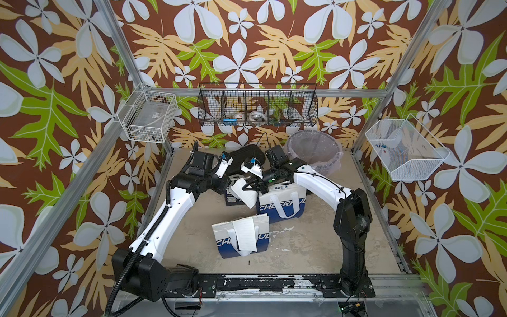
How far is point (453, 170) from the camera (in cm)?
63.8
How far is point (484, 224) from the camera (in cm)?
55.1
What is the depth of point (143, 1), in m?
0.698
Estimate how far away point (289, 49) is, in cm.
81.5
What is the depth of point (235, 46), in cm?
80.4
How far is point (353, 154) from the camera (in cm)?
125.9
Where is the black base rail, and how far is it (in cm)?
(283, 285), 76.5 cm
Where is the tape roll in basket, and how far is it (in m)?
(258, 117), 0.994 m
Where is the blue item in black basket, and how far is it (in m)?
(227, 121), 0.915 m
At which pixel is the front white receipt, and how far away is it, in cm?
(244, 229), 67.8 cm
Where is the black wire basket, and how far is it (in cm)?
(237, 105), 99.5 cm
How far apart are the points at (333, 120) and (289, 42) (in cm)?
50.3
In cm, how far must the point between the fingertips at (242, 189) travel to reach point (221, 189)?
12.6
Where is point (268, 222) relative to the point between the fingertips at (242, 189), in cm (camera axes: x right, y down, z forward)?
9.7, 10.4, -12.1
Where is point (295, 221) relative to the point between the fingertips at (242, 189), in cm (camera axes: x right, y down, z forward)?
24.7, 16.4, 11.8
